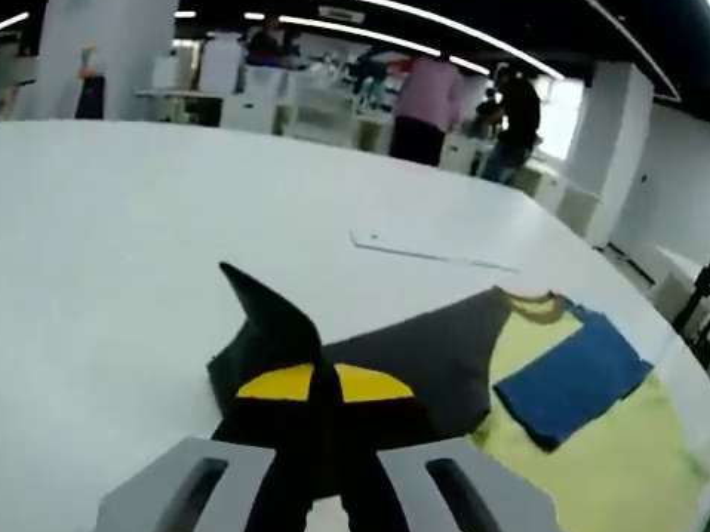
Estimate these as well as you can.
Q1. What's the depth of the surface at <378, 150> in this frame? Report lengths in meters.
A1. 2.268 m

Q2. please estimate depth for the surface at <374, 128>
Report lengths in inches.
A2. 85.5 in

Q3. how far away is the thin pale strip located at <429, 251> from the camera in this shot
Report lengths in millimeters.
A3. 452 mm

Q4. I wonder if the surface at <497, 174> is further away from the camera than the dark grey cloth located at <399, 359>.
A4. Yes

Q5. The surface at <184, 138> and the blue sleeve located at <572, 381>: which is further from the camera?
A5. The surface at <184, 138>

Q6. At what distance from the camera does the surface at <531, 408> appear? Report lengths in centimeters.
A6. 22.5 cm

